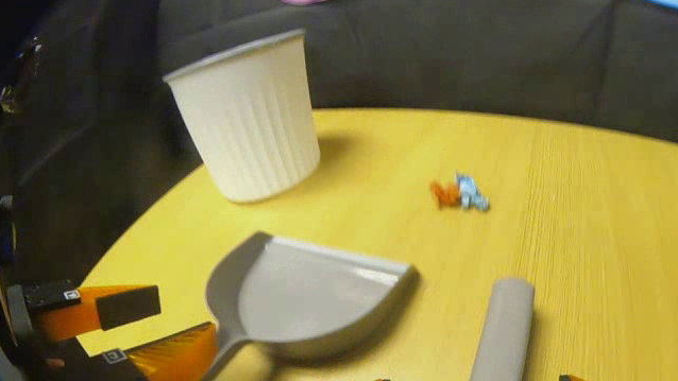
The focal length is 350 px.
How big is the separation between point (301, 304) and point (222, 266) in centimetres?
9.5

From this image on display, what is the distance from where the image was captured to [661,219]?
27.6 cm

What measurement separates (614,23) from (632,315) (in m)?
0.577

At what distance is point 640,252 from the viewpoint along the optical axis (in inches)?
9.65

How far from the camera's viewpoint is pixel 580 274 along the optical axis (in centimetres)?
24.4

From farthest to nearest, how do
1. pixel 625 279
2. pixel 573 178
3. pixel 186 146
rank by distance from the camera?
pixel 186 146, pixel 573 178, pixel 625 279

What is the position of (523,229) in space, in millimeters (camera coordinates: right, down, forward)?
(183, 40, 312)

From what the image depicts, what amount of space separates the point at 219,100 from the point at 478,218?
1.105 ft

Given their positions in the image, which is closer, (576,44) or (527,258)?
(527,258)

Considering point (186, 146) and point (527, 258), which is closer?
point (527, 258)

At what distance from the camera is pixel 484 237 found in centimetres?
31.6

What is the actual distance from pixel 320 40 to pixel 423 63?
246 mm

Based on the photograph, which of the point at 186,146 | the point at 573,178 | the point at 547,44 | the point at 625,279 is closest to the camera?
the point at 625,279

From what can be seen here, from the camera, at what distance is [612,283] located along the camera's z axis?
22.4cm

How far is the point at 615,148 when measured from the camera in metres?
0.436

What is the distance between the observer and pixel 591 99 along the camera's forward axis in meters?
0.522

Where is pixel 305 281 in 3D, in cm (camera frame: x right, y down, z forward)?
(-3.4, 9.3, 31.9)

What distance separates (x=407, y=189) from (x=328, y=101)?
0.482 m

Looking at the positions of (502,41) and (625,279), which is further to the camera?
(502,41)

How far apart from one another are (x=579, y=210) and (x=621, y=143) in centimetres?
26.8

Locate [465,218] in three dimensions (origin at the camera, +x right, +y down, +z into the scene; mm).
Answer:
(133, 31, 349)

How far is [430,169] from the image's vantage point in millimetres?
453

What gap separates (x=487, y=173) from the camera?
418 millimetres
